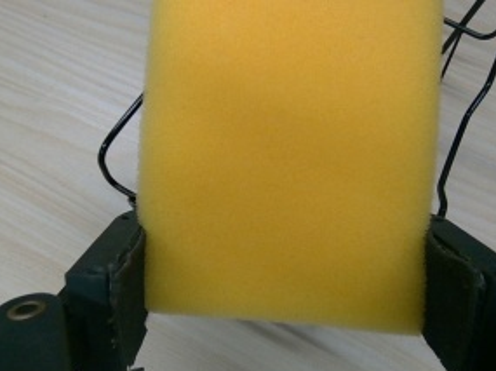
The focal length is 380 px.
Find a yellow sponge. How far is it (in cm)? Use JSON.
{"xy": [291, 114], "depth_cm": 8.2}
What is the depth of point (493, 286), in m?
0.07
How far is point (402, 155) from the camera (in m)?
0.08
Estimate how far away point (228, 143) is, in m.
0.08
